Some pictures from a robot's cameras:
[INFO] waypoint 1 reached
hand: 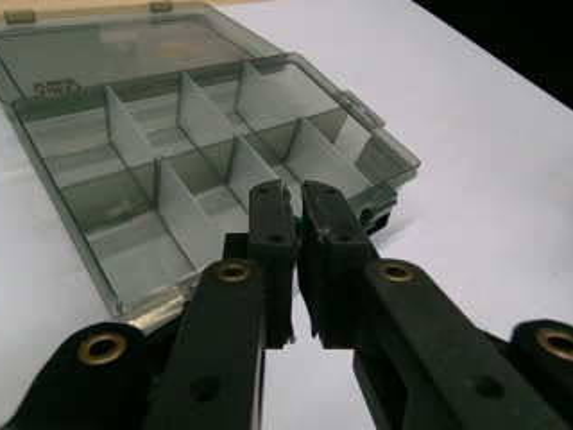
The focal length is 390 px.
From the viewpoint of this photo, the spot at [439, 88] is 41.5 cm away.
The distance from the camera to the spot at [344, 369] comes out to 19.2 cm.
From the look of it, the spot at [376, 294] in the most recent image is 7.0 cm from the camera.
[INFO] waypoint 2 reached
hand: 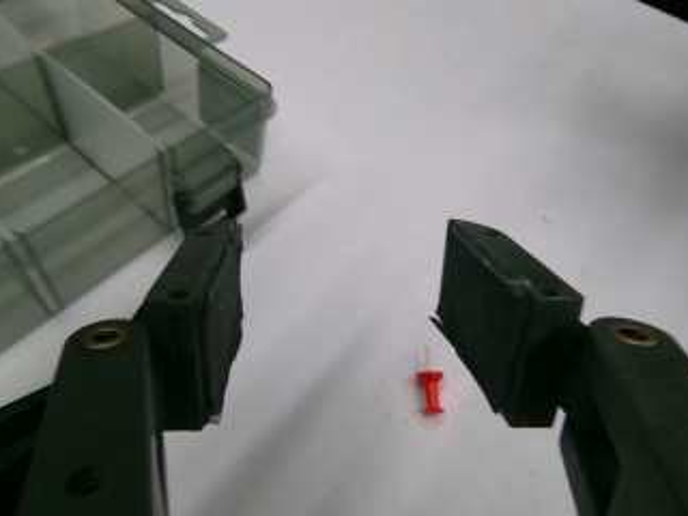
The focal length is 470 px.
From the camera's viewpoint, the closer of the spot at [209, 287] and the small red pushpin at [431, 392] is the spot at [209, 287].
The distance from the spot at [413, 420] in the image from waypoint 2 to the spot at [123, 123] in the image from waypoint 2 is 13.2 cm.
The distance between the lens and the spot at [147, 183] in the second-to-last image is 19.7 cm.
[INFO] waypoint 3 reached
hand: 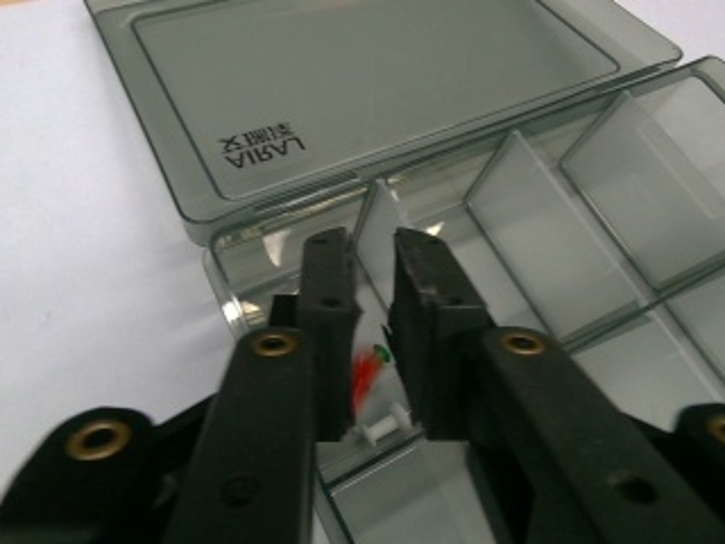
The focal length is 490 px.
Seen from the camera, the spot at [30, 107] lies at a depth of 17.2 cm.
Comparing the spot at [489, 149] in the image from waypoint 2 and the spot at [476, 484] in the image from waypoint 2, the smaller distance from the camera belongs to the spot at [476, 484] in the image from waypoint 2.
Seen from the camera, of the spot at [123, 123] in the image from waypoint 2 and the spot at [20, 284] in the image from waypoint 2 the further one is the spot at [123, 123] in the image from waypoint 2.
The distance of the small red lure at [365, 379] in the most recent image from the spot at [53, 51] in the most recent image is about 17.2 cm.
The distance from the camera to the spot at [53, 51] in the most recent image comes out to 18.4 cm.
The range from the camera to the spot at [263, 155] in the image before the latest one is 20.2 cm.
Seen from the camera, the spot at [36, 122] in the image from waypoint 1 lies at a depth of 20.6 cm.
